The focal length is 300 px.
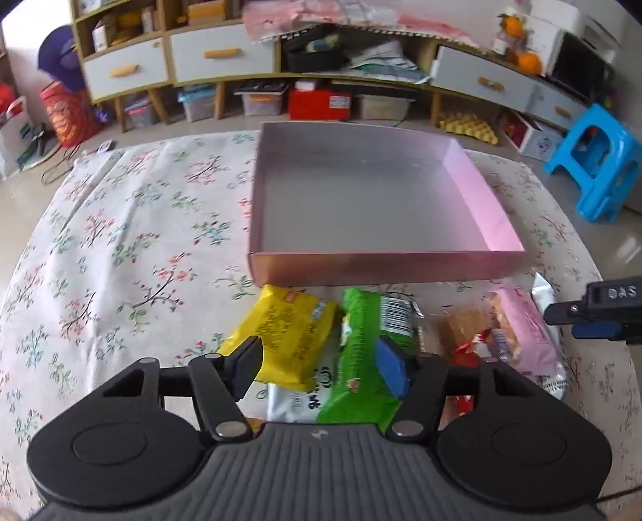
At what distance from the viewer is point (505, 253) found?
0.228 meters

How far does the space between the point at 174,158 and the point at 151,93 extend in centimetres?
86.7

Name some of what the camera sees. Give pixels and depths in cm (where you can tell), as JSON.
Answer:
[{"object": "floral cloth", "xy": [120, 241], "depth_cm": 25.4}, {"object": "shallow pink box", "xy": [474, 192], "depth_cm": 30.9}, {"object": "white wrapper", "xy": [293, 401], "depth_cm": 18.0}, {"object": "yellow packet", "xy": [289, 325], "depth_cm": 18.7}, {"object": "green packet", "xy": [365, 321]}, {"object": "blue plastic stool", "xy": [598, 160]}]

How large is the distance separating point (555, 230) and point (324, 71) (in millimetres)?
874

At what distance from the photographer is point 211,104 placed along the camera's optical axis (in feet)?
3.153

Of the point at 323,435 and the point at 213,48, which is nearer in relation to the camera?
the point at 323,435

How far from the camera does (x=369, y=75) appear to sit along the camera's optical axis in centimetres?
84.2

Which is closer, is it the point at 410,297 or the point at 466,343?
the point at 466,343

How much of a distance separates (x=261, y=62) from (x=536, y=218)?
92.8 centimetres

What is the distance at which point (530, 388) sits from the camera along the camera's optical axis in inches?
2.73

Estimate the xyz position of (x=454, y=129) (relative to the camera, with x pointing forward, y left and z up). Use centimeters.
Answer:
(105.0, -56.5, 59.6)

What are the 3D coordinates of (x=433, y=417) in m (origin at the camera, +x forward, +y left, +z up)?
(0.064, -0.028, -0.036)

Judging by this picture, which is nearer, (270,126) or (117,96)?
(270,126)

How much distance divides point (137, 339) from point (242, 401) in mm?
100

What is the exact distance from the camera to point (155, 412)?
60mm

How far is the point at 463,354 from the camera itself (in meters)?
0.200

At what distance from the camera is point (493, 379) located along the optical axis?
3.00 inches

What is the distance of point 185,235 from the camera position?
26.5 centimetres
